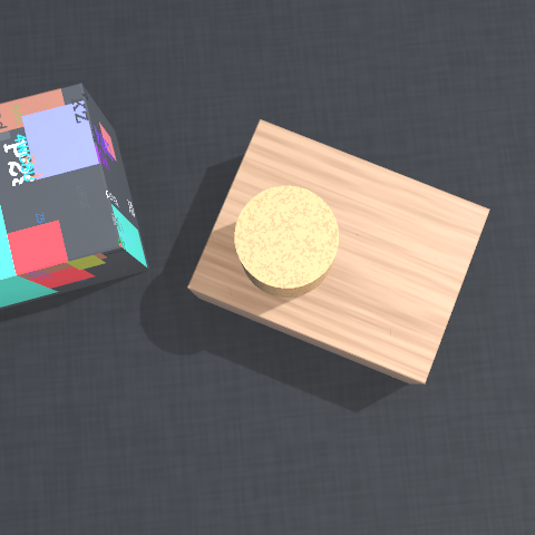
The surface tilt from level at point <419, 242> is 0°.
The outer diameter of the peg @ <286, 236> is 0.042 m.
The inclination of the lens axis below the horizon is 81°.
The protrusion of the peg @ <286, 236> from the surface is 0.033 m.
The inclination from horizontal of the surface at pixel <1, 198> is 0°.
